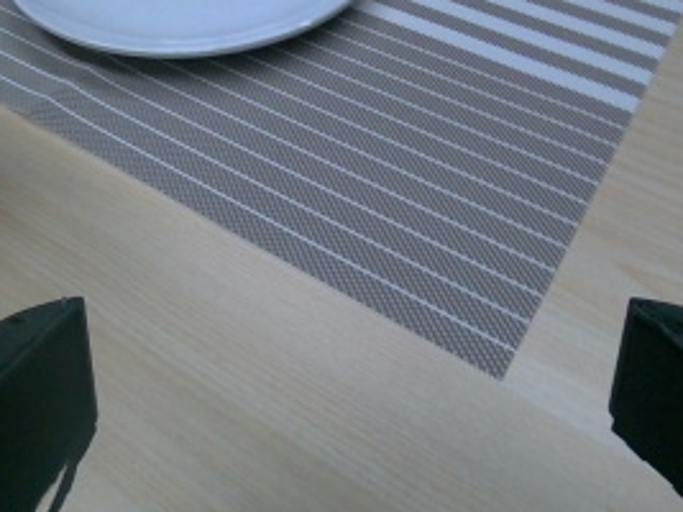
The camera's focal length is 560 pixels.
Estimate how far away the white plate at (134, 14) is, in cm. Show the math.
Physical span: about 14.5 cm
Endpoints: (26, 14), (333, 14)
Span in pixels = 333 - 26 = 307 px
Distance = focal length * physical span / span in pixels = 560 * 14.5 / 307 = 26.4 cm
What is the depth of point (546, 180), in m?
0.227
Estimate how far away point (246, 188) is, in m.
0.226
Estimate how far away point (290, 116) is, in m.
0.248
